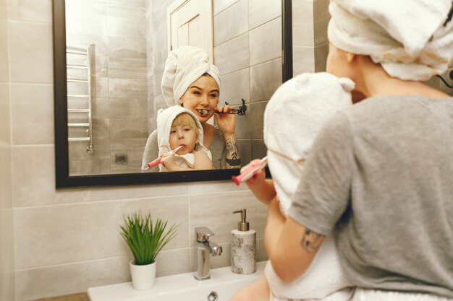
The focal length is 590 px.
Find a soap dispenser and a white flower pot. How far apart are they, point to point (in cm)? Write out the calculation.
Soap dispenser: pixel (243, 246), depth ≈ 165.5 cm
White flower pot: pixel (142, 276), depth ≈ 153.0 cm
Offset across the image ≈ 27.1 cm
Depth offset = 165.5 - 153.0 = 12.5 cm
Straight-line distance = √(offset across the image² + depth offset²) = √(27.1² + 12.5²) = 29.8 cm
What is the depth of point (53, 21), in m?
1.505
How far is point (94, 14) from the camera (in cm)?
153.8
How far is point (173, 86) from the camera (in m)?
1.629
